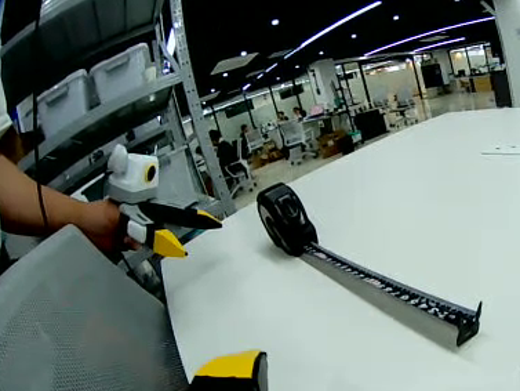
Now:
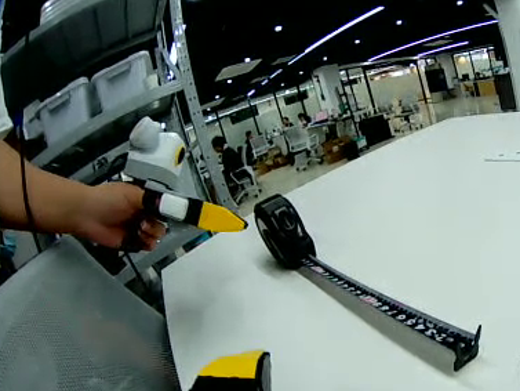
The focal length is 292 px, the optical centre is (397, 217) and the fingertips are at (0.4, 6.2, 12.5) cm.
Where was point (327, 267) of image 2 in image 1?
[329, 253]
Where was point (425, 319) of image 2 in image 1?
[428, 299]
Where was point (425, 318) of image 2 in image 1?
[428, 298]
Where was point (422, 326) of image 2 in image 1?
[425, 305]
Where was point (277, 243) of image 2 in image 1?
[280, 231]
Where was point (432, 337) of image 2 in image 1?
[435, 315]
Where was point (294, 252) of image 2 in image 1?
[297, 239]
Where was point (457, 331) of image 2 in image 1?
[459, 309]
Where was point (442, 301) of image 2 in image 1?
[442, 283]
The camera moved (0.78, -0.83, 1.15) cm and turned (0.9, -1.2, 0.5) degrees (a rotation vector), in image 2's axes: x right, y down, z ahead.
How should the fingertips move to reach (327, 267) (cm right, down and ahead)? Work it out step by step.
Same point in image 1: (329, 253)
Lens distortion: small
With the camera's turn undone = (329, 253) rotated by (-0.9, 1.2, -0.5) degrees = (336, 258)
Shift in x = 336 - 327 = 9 px, too small to triangulate
Depth: about 30.4 cm
Right of the camera: about -7.5 cm
Down from the camera: about 5.3 cm
Offset = (right, down, depth) - fingertips = (-7.5, 5.3, 30.4) - (0.4, 6.2, 12.5) = (-7.9, -0.9, 17.9) cm
Between the fingers? no
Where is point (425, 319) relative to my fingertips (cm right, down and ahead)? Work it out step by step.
Same point in image 1: (428, 299)
Lens distortion: too large to triangulate
Depth: about 19.6 cm
Right of the camera: about 2.0 cm
Down from the camera: about 7.2 cm
Offset = (right, down, depth) - fingertips = (2.0, 7.2, 19.6) - (0.4, 6.2, 12.5) = (1.6, 1.0, 7.1) cm
Between the fingers? no
